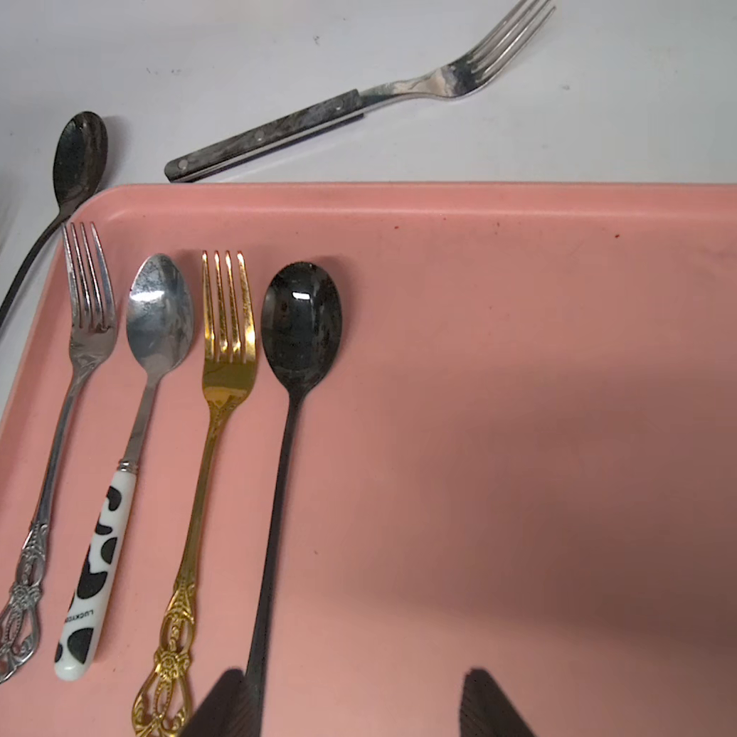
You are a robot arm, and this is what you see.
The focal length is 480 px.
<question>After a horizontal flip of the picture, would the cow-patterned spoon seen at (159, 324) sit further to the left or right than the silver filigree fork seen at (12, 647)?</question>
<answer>left</answer>
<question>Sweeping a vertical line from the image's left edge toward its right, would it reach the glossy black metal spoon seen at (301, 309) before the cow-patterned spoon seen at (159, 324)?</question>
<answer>no</answer>
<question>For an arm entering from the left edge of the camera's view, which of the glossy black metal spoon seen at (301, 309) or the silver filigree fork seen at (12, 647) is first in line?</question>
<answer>the silver filigree fork</answer>
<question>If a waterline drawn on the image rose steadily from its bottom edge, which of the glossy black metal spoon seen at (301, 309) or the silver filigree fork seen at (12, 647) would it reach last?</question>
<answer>the glossy black metal spoon</answer>
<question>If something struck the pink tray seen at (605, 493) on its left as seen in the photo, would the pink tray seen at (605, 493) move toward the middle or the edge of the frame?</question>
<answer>the edge</answer>
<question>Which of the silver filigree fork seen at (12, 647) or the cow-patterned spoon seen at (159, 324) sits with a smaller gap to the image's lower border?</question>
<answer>the silver filigree fork</answer>
